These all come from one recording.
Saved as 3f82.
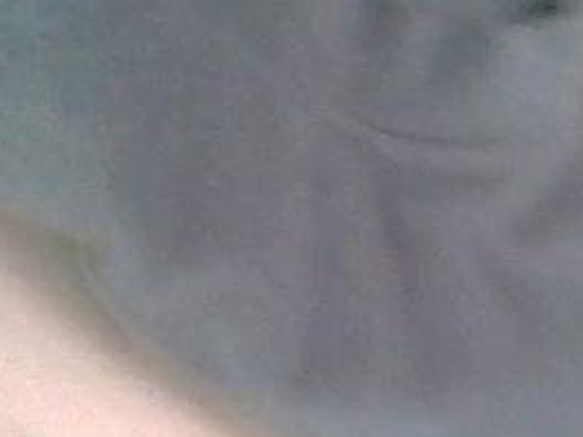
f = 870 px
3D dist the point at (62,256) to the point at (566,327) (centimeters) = 12.1
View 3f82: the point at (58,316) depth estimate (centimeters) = 16.9
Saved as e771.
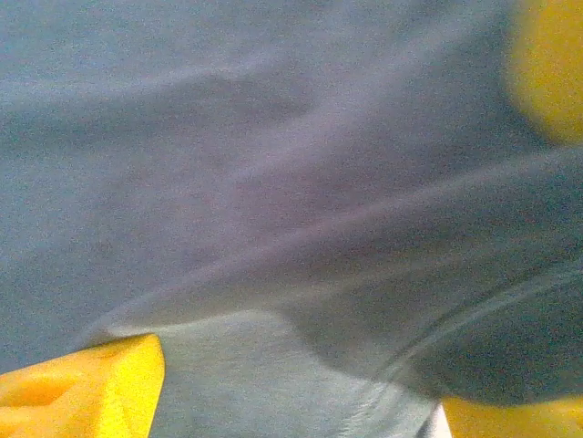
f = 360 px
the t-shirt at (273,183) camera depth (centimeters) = 14.9
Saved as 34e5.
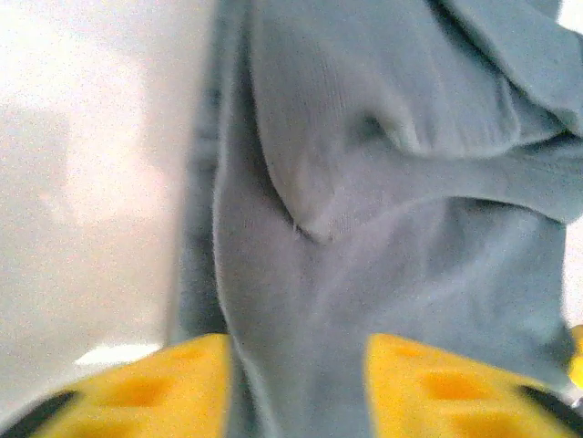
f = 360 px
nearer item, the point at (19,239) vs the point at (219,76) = point at (19,239)
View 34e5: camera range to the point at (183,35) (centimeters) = 10.0
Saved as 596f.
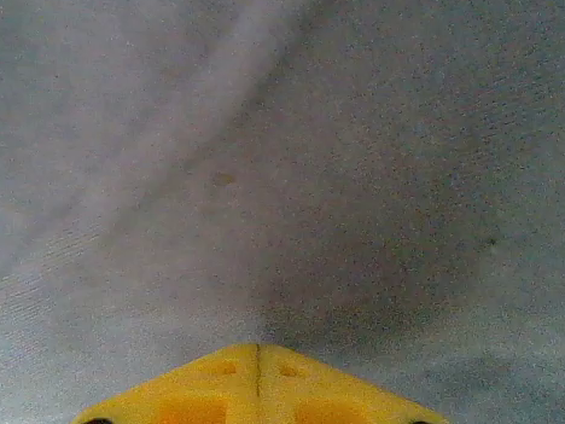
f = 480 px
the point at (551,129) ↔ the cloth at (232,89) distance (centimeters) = 5.4
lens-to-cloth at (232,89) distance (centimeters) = 8.8
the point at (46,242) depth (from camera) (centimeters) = 11.5
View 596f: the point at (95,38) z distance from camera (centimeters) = 9.0
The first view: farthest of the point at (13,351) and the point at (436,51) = point at (436,51)
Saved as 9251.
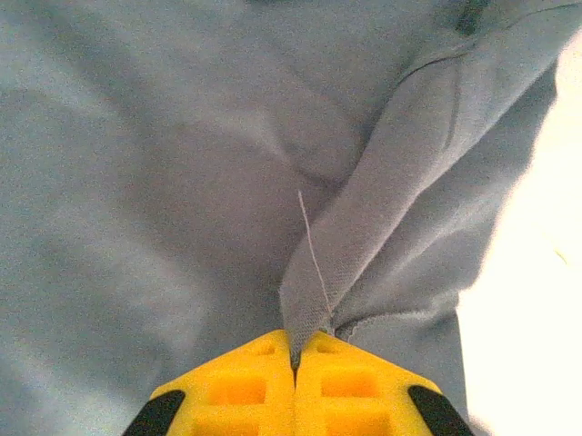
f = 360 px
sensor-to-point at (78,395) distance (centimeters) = 18.6
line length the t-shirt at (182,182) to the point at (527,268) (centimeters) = 20.9
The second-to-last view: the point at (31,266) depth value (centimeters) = 11.8
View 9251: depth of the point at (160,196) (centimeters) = 19.3
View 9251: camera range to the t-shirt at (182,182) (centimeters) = 19.4
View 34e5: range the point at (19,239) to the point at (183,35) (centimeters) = 6.8
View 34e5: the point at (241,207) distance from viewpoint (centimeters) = 12.3
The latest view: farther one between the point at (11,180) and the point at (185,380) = point at (11,180)
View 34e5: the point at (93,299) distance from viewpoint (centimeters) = 9.5
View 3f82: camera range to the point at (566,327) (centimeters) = 21.1
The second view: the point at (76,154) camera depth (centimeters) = 15.0
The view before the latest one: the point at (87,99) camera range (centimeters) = 9.6
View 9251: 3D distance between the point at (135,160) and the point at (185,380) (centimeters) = 15.3
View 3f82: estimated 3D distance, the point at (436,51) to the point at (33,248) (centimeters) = 9.4
